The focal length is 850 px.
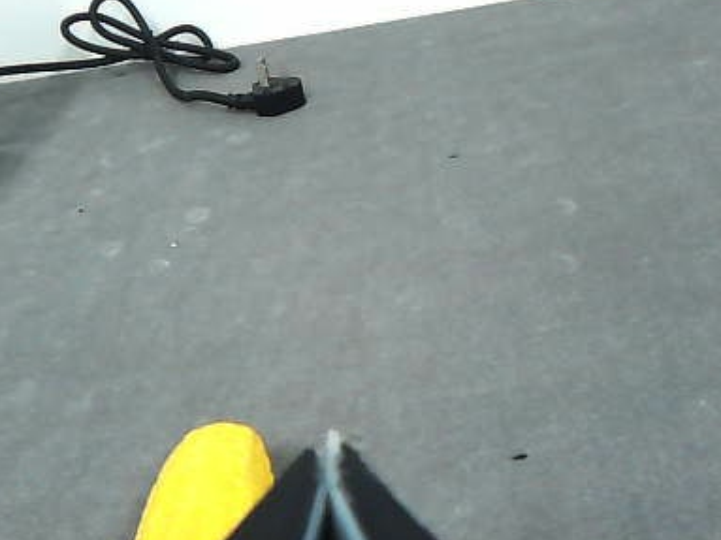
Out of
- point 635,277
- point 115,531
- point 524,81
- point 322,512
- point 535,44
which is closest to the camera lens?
point 322,512

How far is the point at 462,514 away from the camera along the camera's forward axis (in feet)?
0.89

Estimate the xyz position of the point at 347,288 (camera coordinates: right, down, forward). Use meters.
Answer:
(-0.006, 0.009, 0.394)

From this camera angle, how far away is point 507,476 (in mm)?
282

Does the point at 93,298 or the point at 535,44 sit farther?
the point at 535,44

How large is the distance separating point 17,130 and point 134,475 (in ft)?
1.39

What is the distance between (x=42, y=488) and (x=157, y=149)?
314 millimetres

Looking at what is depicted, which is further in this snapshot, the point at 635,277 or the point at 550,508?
the point at 635,277

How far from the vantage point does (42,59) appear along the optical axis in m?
0.75

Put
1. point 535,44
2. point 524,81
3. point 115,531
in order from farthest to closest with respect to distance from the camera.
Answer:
1. point 535,44
2. point 524,81
3. point 115,531

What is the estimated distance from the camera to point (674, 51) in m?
0.58

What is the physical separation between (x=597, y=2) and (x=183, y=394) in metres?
0.51

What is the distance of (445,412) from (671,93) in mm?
307

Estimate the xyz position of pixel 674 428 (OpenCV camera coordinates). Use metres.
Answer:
(0.106, 0.054, 0.290)

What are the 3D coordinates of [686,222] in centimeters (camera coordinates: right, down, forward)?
(14.9, -2.1, 39.8)

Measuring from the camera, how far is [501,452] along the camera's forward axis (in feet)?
0.96

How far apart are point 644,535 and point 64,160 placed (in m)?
0.46

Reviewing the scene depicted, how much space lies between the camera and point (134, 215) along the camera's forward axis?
49.4 cm

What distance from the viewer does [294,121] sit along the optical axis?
0.58m

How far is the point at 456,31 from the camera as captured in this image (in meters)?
0.69

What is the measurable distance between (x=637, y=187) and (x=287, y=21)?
0.40m

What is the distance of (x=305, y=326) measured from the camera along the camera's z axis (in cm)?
37.3

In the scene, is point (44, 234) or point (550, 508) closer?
point (550, 508)
